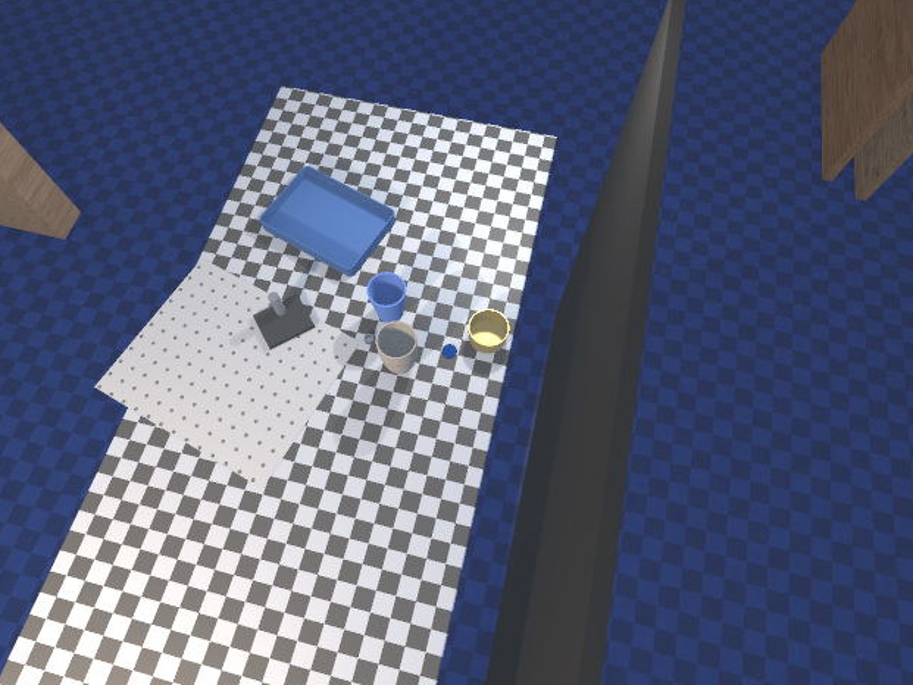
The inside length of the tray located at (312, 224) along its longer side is 20.4 cm.
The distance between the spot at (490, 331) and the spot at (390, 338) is 17.6 cm.
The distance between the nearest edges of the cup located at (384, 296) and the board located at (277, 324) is 10.8 cm.
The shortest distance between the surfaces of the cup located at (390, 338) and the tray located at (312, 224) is 16.1 cm.
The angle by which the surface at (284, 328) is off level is 1°.
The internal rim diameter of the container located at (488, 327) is 6.4 cm.
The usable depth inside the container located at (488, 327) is 3.3 cm.
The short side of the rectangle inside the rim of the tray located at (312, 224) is 14.5 cm.
